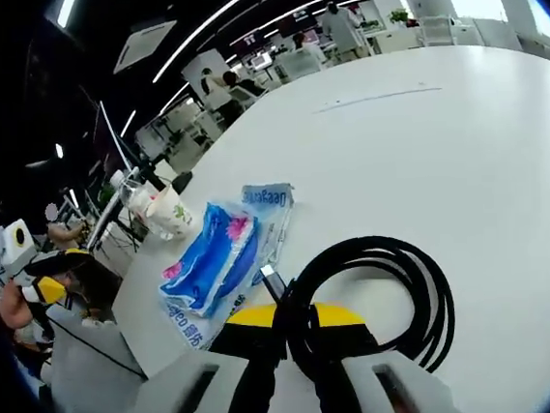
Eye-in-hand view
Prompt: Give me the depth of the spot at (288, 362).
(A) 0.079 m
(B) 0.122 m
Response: B

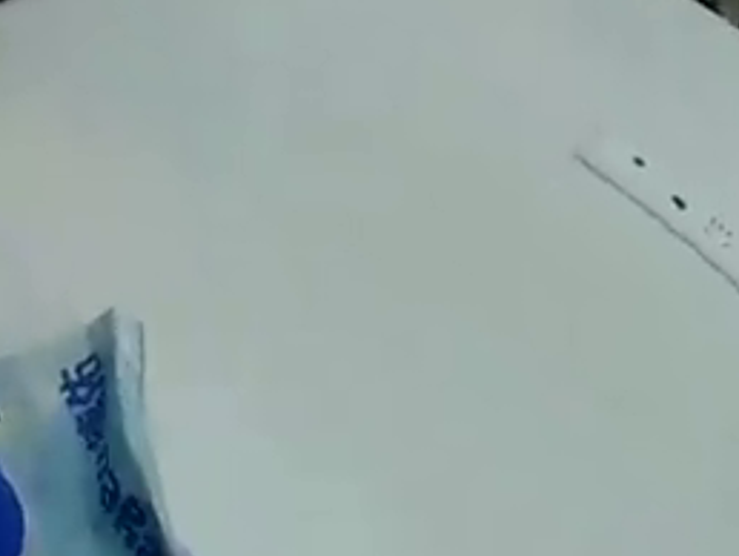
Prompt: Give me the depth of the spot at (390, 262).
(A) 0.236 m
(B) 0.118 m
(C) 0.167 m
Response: A

